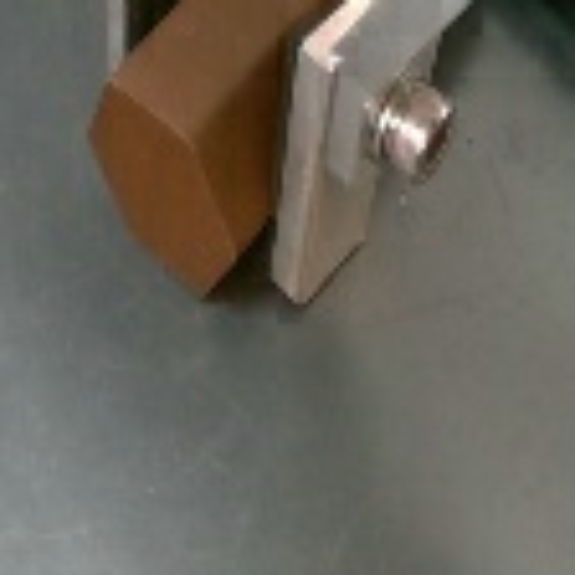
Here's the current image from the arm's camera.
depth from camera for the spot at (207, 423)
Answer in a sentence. The spot at (207, 423) sits 13.0 centimetres from the camera.
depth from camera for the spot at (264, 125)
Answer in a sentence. The spot at (264, 125) sits 13.5 centimetres from the camera.
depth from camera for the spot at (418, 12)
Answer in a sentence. The spot at (418, 12) sits 11.4 centimetres from the camera.
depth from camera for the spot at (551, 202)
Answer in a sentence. The spot at (551, 202) sits 15.9 centimetres from the camera.
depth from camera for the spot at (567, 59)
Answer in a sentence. The spot at (567, 59) sits 17.8 centimetres from the camera.
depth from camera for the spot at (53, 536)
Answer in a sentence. The spot at (53, 536) sits 11.8 centimetres from the camera.
